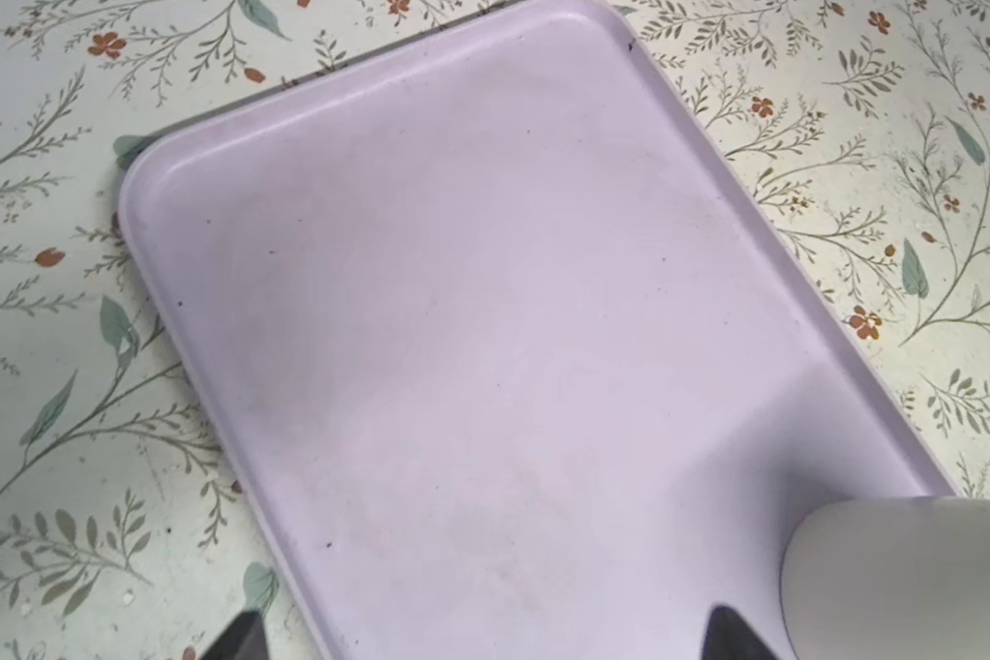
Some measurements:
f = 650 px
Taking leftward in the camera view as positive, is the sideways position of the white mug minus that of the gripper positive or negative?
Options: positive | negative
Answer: negative
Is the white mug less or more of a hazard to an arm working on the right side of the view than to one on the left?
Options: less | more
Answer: more
